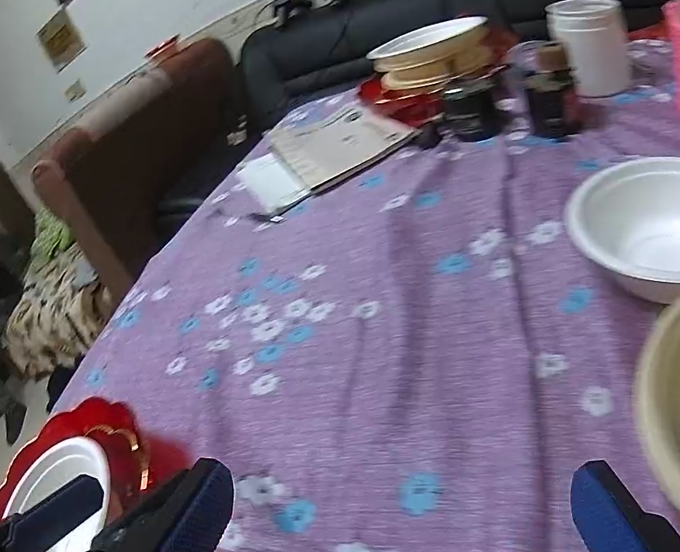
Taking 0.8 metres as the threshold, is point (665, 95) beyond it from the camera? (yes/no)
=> no
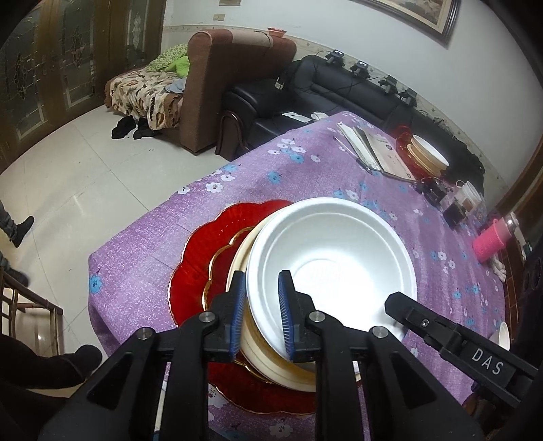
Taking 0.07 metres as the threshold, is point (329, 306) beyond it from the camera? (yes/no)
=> yes
